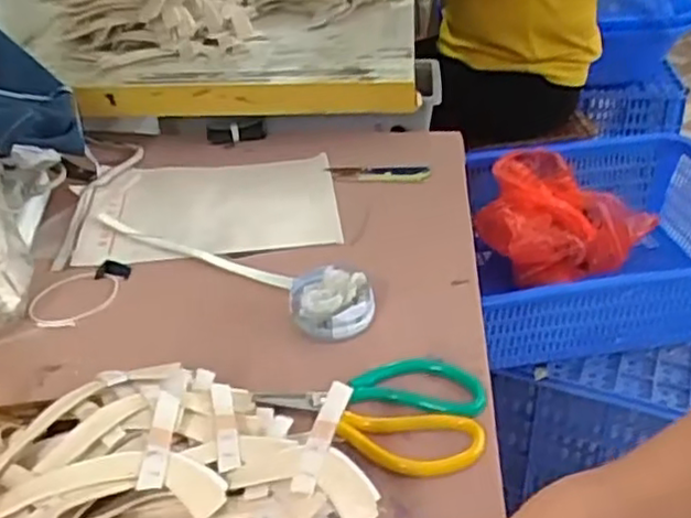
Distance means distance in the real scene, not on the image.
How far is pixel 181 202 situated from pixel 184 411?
38.4cm

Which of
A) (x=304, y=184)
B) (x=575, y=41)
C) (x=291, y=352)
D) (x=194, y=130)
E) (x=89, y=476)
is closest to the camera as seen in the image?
(x=89, y=476)

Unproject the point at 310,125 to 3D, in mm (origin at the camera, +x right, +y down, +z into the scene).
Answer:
(-43, -163, 905)

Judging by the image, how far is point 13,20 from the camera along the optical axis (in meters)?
1.006

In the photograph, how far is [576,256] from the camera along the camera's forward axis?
3.482 feet

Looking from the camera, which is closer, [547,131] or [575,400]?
[575,400]

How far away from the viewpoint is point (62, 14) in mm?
958

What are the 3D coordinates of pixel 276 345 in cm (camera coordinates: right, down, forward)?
(-5.8, 7.2, 61.9)

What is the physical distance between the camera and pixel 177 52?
944 millimetres

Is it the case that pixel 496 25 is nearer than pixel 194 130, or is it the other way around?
pixel 194 130

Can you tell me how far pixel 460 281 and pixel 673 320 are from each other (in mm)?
490

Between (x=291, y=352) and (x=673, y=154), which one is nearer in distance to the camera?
(x=291, y=352)

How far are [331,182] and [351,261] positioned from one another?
0.153 meters

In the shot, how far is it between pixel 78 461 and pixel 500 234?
2.506 ft

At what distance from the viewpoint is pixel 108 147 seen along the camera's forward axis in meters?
0.910

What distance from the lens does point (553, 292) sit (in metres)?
0.934

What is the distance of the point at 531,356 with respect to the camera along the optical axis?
1022 mm

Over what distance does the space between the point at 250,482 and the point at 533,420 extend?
2.517 ft

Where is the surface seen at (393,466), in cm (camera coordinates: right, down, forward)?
(3.3, 14.0, 50.0)

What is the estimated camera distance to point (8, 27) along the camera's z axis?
1.017m

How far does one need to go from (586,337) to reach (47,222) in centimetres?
70.0

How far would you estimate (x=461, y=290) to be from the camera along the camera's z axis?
663mm

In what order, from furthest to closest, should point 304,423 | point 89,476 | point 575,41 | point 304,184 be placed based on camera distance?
point 575,41 → point 304,184 → point 304,423 → point 89,476
